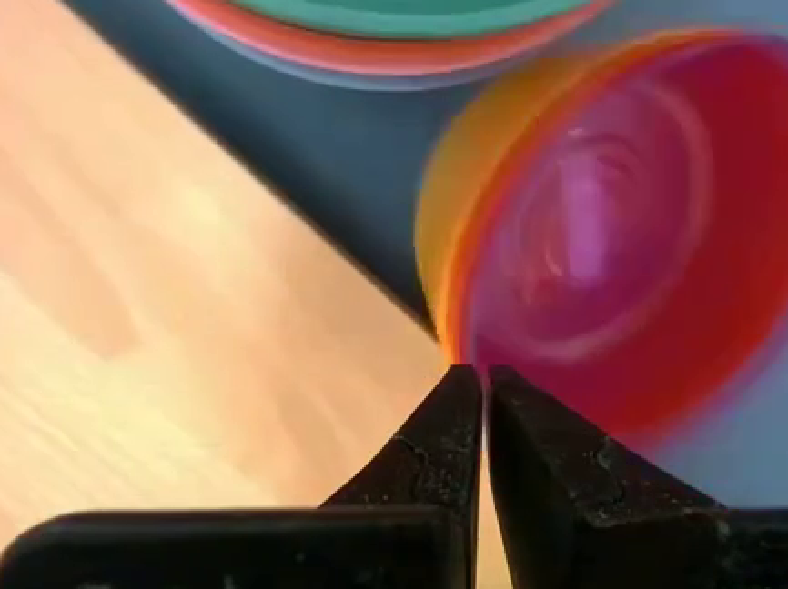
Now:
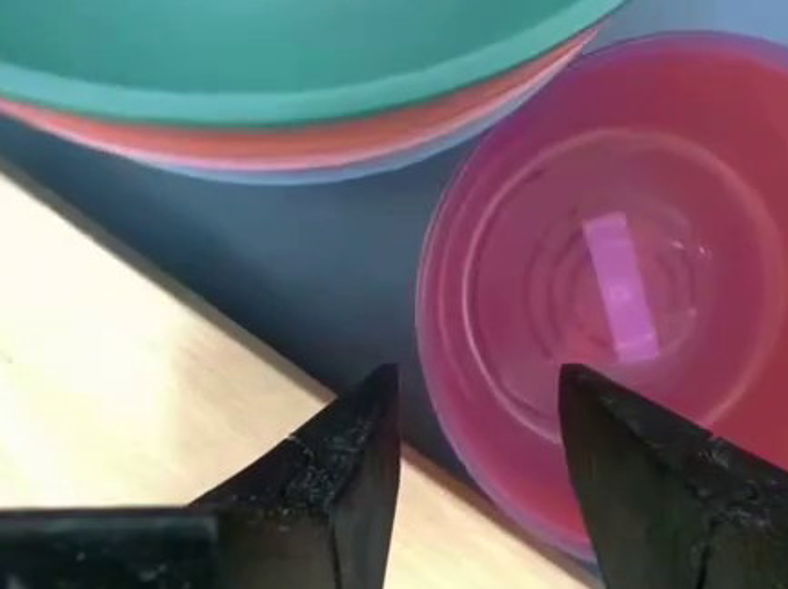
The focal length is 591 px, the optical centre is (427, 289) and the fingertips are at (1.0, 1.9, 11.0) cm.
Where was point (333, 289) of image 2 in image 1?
[357, 186]
